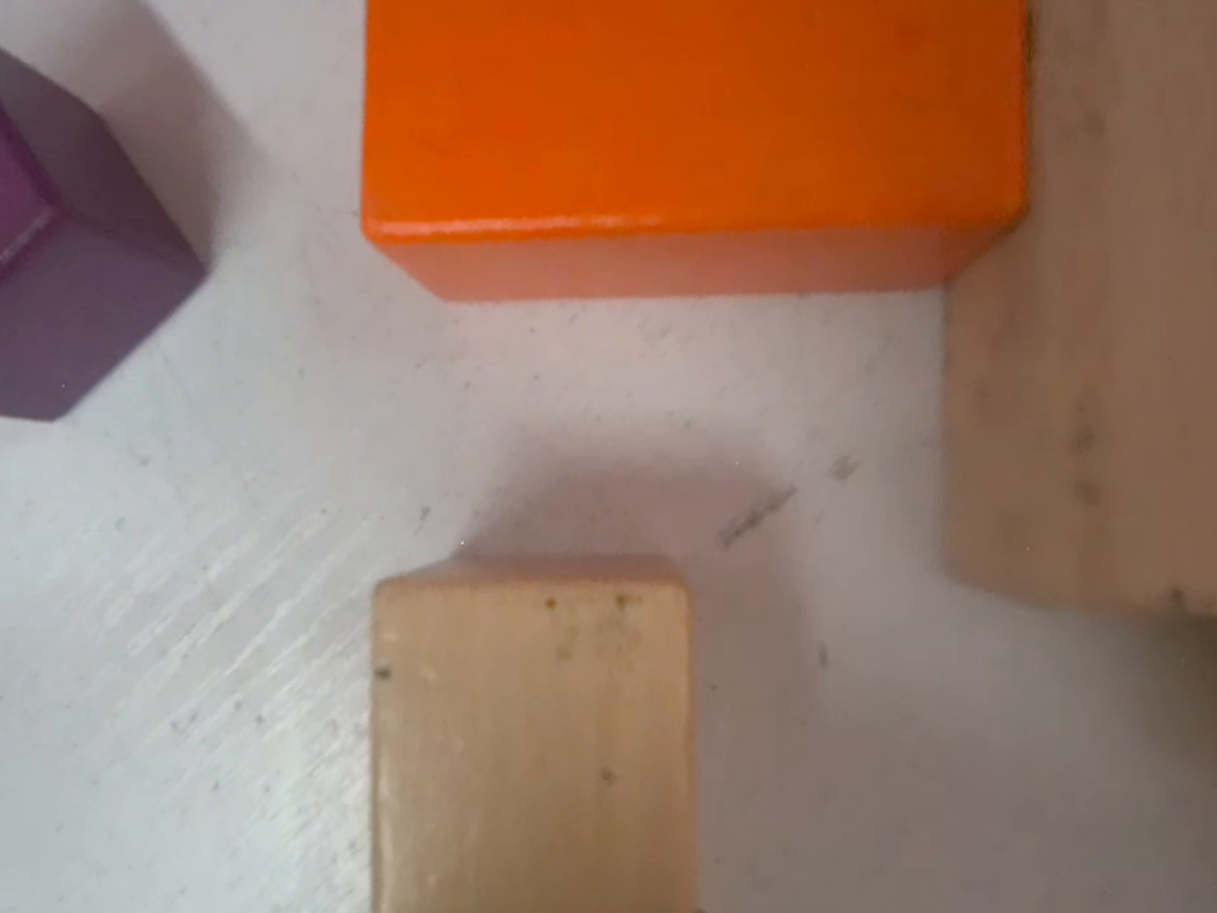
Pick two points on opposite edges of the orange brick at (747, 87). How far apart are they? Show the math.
Actual size ~ 6.0 cm
Opposite edges: (364, 104), (1025, 76)
Size in pixels = sqrt((1025 - 364)**2 + (104 - 76)**2) = 662 px
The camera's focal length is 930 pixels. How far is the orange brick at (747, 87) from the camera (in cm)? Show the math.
Distance from the camera = focal length * actual size / size in pixels = 930 * 6.0 / 662 = 8.4 cm
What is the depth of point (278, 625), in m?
0.118
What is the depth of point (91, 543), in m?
0.122
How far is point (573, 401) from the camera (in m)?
0.113
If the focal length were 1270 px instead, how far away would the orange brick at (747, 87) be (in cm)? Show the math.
Distance from the camera = focal length * actual size / size in pixels = 1270 * 6.0 / 662 = 11.5 cm
